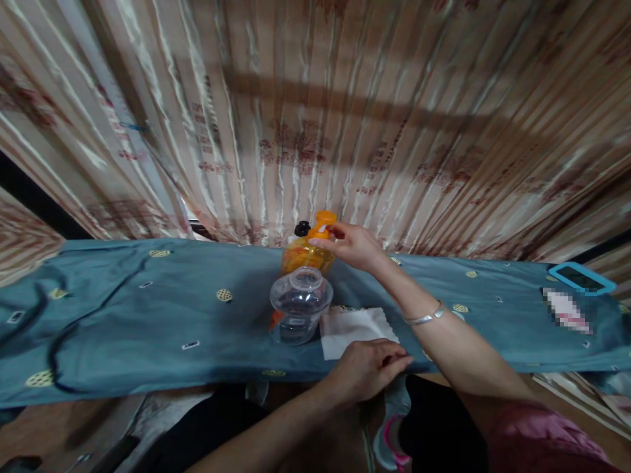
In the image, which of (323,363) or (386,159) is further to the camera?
(386,159)

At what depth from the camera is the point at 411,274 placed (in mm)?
561

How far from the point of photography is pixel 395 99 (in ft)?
2.062

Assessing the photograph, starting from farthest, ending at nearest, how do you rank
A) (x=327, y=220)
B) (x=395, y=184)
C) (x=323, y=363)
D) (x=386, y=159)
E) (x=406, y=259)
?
(x=395, y=184), (x=386, y=159), (x=406, y=259), (x=323, y=363), (x=327, y=220)

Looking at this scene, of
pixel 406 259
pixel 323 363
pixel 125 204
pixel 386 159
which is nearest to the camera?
pixel 323 363

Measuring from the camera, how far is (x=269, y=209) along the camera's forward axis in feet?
3.140

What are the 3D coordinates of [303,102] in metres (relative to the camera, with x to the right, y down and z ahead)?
(-0.031, -0.513, 0.632)

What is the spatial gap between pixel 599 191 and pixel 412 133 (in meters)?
0.982

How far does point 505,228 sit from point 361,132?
3.294 ft

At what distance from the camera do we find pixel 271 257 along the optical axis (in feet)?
1.859

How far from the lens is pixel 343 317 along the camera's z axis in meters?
0.429

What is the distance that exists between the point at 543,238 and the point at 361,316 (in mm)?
1320

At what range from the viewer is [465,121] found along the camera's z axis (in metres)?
0.651

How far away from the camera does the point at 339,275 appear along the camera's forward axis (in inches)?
19.96

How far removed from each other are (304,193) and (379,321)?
67.3 centimetres

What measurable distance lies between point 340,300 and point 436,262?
356mm

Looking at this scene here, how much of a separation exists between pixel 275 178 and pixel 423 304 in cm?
76.4

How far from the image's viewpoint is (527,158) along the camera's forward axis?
785 mm

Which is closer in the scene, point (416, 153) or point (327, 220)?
point (327, 220)

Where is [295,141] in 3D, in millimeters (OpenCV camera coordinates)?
(-62, -411, 716)

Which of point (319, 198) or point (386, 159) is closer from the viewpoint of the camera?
point (386, 159)

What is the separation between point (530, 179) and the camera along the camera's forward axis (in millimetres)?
868

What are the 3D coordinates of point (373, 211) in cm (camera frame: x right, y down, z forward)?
(26.3, -14.7, 92.4)
